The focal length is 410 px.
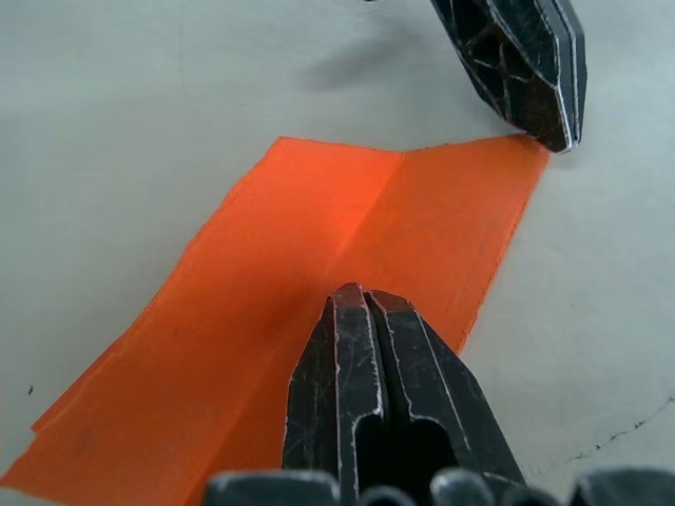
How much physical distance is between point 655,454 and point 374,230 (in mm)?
84

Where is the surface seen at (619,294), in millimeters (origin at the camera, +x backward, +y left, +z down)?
(-108, -75, 12)

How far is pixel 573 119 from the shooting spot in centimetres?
11.6

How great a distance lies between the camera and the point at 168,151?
12.7cm

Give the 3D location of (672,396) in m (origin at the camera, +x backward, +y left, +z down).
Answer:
(-0.097, -0.080, 0.035)

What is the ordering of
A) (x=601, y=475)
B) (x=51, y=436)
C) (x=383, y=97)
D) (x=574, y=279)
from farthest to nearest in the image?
(x=383, y=97)
(x=574, y=279)
(x=51, y=436)
(x=601, y=475)

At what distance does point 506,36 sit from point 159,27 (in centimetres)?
12.2

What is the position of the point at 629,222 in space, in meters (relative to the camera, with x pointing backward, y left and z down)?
(-0.118, -0.084, -0.008)

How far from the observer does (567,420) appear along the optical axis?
0.094 meters

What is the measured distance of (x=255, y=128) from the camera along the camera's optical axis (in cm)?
13.2

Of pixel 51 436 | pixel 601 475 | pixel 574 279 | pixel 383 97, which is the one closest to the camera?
pixel 601 475

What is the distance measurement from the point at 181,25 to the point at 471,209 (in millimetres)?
125

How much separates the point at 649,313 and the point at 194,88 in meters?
0.152

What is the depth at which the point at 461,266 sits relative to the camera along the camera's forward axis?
0.352 ft

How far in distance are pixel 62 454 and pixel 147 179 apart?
2.92 inches

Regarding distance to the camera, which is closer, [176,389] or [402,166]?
[176,389]

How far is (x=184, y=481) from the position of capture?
83 millimetres

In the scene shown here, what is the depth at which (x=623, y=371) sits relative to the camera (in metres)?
0.099

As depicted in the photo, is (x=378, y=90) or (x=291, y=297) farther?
(x=378, y=90)

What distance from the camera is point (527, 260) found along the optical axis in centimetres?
11.2

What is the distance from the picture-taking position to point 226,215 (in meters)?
0.116

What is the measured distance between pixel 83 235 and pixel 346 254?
7.3 cm

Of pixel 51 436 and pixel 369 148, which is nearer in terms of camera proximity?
pixel 51 436
